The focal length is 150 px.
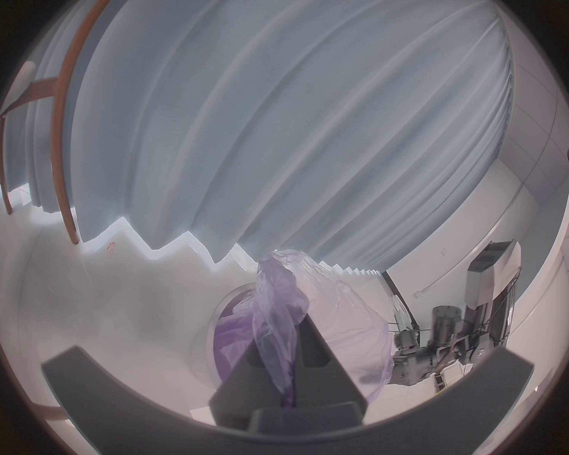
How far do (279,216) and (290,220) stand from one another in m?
0.039

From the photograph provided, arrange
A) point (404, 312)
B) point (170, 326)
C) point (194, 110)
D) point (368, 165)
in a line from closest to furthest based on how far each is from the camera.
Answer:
point (194, 110), point (170, 326), point (368, 165), point (404, 312)

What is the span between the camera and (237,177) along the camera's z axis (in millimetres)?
330

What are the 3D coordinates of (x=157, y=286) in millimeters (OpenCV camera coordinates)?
(-348, 160, 335)

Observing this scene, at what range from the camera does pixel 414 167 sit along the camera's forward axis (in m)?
0.500

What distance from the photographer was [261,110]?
0.265m

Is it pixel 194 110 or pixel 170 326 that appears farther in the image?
pixel 170 326

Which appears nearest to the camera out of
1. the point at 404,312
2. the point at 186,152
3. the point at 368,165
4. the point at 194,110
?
the point at 194,110

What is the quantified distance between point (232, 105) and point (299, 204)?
0.309m

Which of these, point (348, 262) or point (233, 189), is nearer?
point (233, 189)

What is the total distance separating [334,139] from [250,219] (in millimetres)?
303

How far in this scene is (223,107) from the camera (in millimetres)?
207

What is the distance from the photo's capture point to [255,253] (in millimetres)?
556

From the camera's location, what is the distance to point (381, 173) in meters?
0.481

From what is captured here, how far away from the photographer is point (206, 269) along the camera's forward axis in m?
0.481

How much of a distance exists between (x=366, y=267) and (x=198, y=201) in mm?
1466

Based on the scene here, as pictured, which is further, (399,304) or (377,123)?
(399,304)

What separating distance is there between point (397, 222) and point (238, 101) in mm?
1001

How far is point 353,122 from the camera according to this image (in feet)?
1.082

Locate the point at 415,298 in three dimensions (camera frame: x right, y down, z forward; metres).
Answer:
(1.751, 0.943, 1.559)

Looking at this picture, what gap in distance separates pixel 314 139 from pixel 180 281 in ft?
1.676

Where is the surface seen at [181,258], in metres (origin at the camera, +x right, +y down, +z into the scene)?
(-0.333, 0.098, 0.440)

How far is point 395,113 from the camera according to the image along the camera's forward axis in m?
0.294
